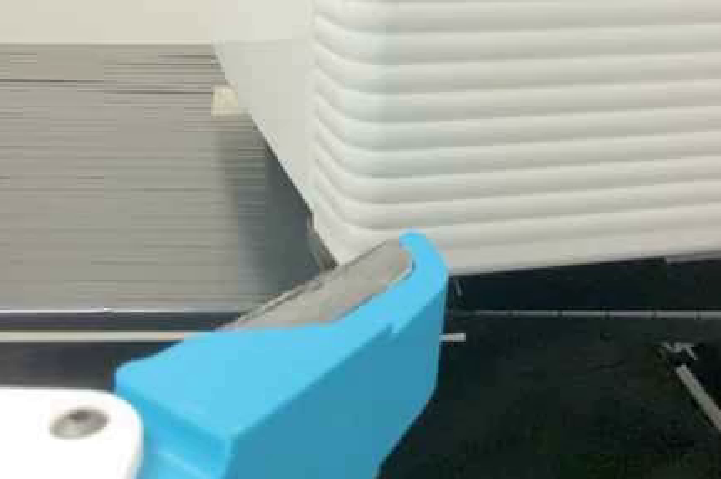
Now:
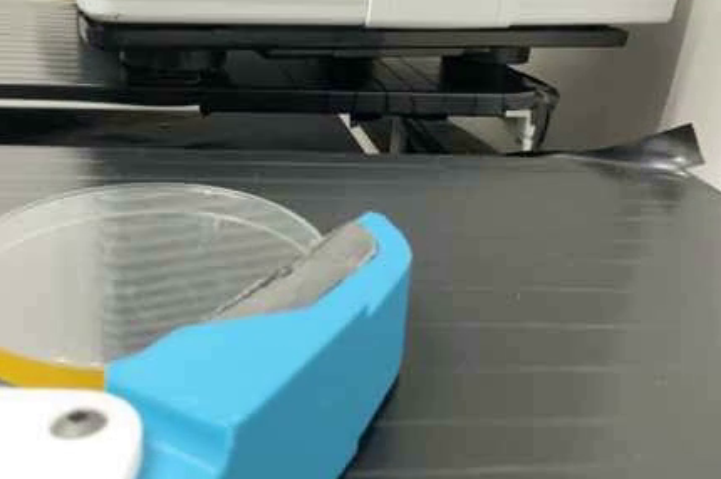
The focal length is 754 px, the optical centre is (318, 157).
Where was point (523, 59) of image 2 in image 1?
out of view
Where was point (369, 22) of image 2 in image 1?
out of view
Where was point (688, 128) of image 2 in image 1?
out of view
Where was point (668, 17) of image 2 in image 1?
out of view
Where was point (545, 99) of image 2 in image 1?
out of view
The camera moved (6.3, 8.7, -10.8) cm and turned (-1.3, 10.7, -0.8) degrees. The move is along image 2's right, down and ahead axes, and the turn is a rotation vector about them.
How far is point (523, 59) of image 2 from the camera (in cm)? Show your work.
In image 1: out of view, so can't triangulate
Depth by eye ≈ 50.7 cm
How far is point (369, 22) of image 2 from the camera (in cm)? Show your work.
In image 1: out of view, so can't triangulate
Depth by eye ≈ 35.3 cm
